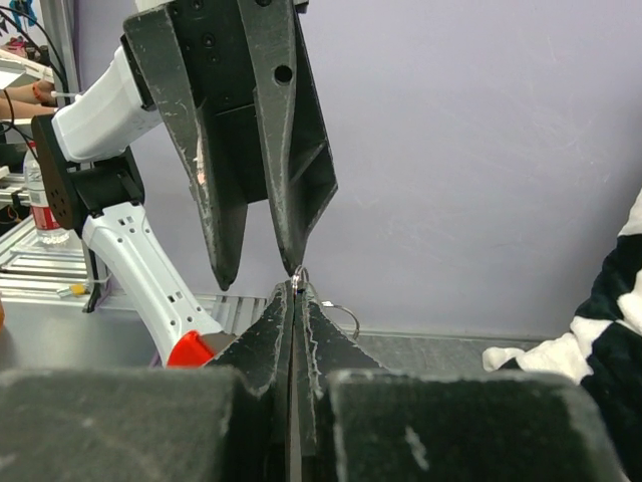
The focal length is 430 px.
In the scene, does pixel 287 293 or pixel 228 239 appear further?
pixel 228 239

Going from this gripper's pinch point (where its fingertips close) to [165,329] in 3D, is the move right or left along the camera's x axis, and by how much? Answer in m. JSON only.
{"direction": "left", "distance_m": 0.154}

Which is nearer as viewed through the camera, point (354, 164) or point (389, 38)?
point (389, 38)

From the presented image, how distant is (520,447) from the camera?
31 millimetres

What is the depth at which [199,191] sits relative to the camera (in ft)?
0.555

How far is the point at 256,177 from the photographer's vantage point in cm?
22.4

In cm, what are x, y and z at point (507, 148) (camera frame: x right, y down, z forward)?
(29.1, -14.6, 69.5)

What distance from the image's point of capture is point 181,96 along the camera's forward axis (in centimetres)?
17.8

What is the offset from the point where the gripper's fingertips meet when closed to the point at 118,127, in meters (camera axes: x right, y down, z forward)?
(-0.176, -0.121, 0.238)

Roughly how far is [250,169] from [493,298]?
71.0 centimetres

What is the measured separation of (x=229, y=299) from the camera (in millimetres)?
793

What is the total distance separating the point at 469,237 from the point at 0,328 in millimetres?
781

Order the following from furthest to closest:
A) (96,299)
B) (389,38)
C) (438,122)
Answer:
(96,299) > (438,122) > (389,38)

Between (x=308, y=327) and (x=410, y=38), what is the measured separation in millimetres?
615

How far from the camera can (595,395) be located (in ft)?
1.582

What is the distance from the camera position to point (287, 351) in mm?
90

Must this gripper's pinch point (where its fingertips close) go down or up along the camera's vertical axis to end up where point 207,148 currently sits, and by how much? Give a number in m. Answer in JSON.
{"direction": "up", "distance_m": 0.055}

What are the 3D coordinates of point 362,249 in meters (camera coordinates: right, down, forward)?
(0.072, 0.015, 0.765)

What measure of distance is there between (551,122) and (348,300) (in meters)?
0.441

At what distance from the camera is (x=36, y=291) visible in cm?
74.7

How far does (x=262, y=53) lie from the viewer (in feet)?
0.577

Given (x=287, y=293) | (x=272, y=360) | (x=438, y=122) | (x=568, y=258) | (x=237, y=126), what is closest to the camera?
(x=272, y=360)

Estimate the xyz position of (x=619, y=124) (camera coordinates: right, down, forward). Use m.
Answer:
(0.457, -0.179, 0.684)

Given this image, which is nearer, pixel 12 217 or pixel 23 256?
pixel 23 256

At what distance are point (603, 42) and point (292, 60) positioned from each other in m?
0.648

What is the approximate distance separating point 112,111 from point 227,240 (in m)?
0.281

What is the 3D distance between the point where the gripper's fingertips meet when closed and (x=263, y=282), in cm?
65.7
